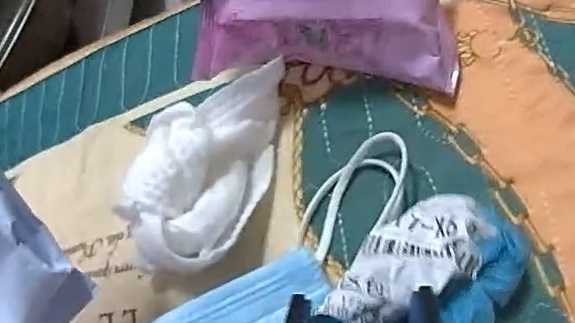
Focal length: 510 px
If the white tissue wad is towed to the left on screen, is it being pulled toward the pink packet at pixel 329,20?

No.

If a person looks straight into the lens, is the pink packet at pixel 329,20 on their right side relative to the white tissue wad?

No.

